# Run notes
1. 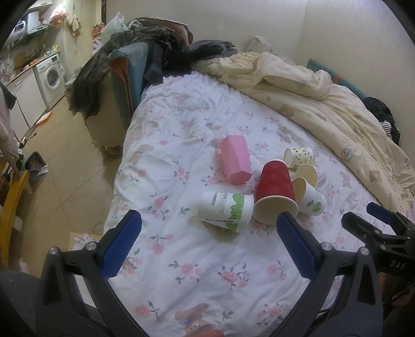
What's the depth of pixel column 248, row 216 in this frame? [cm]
The depth at pixel column 248, row 216 is 23 centimetres.
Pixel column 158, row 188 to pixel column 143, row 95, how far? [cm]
The real-world distance between pixel column 158, row 188 and pixel column 143, row 95 is approximately 40 centimetres.
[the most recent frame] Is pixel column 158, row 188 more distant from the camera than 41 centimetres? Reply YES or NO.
NO.
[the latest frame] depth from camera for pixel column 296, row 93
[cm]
Pixel column 296, row 93 has a depth from the camera of 54 centimetres.
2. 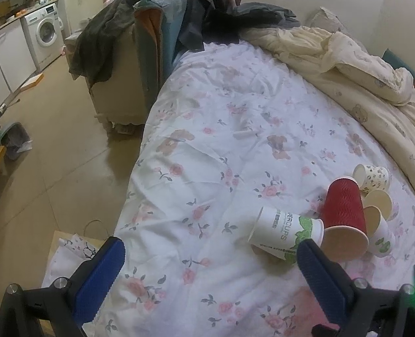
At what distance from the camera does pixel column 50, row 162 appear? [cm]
From the lens, pixel column 50, row 162 is about 87 centimetres away.
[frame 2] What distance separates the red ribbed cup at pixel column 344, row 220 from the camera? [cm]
The image puts the red ribbed cup at pixel column 344, row 220 at a depth of 22 centimetres.
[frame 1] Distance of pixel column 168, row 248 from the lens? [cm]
Pixel column 168, row 248 has a depth from the camera of 23 centimetres.
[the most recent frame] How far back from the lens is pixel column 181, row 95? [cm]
The camera is separated from pixel column 181, row 95 by 42 centimetres.
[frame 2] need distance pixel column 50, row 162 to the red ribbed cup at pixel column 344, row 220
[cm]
The straight-line distance between pixel column 50, row 162 and the red ribbed cup at pixel column 344, row 220 is 124 centimetres.
